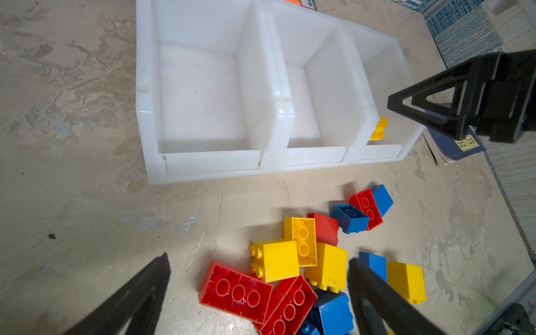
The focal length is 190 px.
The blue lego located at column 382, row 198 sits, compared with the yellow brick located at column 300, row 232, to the right in the photo.
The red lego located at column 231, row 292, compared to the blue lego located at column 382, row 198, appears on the left side in the image.
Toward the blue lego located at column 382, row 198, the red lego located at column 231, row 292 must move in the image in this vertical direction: up.
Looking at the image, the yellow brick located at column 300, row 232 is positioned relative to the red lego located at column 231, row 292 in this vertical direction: up.
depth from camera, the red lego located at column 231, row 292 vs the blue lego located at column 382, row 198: closer
